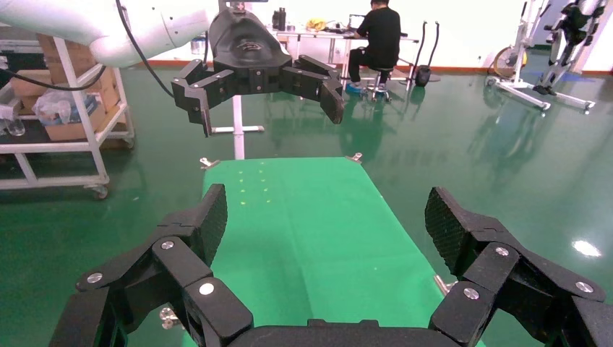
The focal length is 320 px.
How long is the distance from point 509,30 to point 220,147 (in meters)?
4.16

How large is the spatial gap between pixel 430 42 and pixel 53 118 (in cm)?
404.2

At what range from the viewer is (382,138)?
2.69m

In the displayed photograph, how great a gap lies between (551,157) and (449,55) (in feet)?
7.53

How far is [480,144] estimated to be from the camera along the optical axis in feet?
8.60

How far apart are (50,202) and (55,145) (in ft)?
1.35

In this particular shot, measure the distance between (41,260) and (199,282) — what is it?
5.734 ft

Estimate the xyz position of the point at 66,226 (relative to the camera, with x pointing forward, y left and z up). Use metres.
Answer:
(1.546, 1.200, -0.246)

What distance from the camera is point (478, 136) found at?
8.993ft

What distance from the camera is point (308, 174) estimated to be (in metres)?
1.09

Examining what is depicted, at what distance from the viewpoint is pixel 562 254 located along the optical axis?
161.8 centimetres

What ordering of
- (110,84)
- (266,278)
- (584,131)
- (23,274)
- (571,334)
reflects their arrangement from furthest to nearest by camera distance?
(584,131) > (110,84) > (23,274) > (266,278) > (571,334)

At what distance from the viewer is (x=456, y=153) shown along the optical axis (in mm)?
2493

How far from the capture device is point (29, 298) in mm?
1212

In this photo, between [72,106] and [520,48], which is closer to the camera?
[72,106]

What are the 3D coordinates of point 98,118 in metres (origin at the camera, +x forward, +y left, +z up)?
(1.673, 1.123, 0.315)

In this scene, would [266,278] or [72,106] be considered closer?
[266,278]

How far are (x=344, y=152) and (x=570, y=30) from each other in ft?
9.59

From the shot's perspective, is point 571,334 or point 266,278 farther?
point 266,278

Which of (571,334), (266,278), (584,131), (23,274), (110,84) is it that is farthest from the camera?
(584,131)

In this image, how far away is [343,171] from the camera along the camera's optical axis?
1.10 meters

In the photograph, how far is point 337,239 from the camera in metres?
0.83

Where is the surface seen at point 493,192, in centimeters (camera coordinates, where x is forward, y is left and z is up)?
(206.1, -121.5, -10.3)
